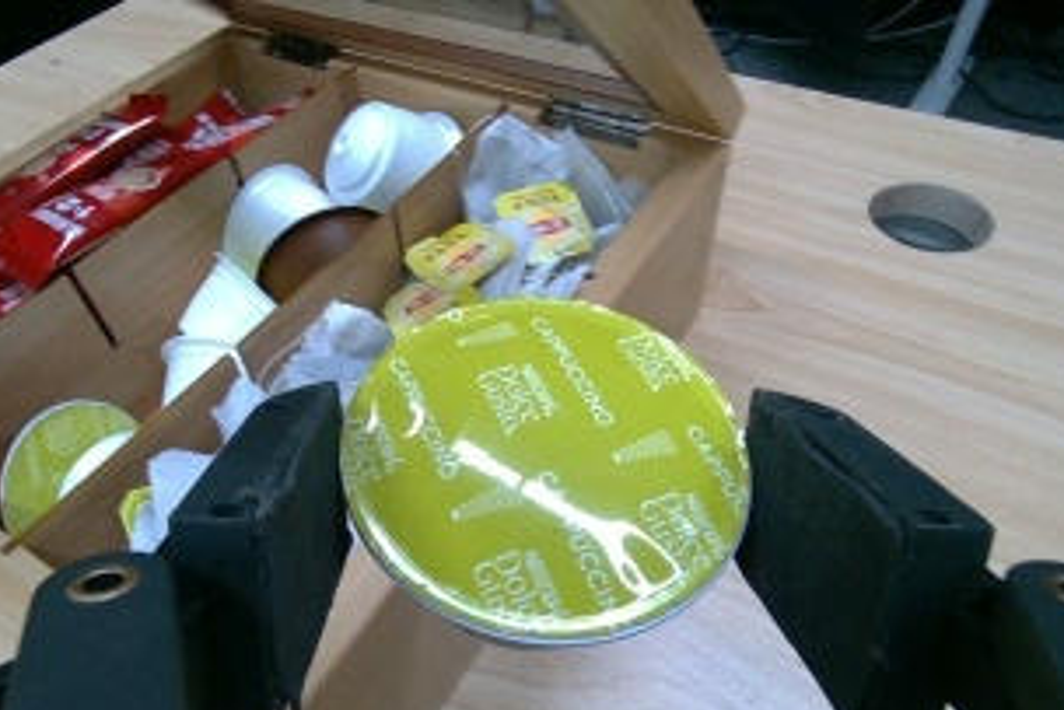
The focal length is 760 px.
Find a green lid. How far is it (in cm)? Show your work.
Pixel: (540, 459)
Edges: (344, 472), (747, 472)
Apparent span = 747 − 344 = 403 px
True span ≈ 4.7 cm
Distance from the camera = focal length × true span / apparent span = 760 × 4.7 / 403 = 8.9 cm
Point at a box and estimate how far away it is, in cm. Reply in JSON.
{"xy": [71, 348], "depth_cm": 23.5}
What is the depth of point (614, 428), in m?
0.090
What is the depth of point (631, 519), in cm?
8.3
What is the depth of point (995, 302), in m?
0.293
